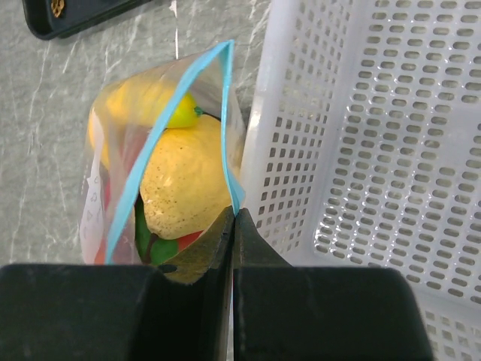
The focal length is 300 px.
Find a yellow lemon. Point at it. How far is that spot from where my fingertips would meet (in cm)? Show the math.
Where the fingertips would meet: at (235, 215), depth ~ 14.9 cm
Yellow lemon: at (184, 180), depth ~ 18.0 cm
Forward = object depth - fingertip depth = 18.0 - 14.9 = 3.1 cm
Right of the fingertips ~ -3.2 cm
Down from the fingertips ~ -1.7 cm
Total distance = sqrt(forward**2 + right**2 + down**2) = sqrt(3.1**2 + (-3.2)**2 + (-1.7)**2) = 4.8 cm
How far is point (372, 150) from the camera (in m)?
0.26
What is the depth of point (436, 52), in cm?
22.9
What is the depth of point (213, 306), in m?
0.06
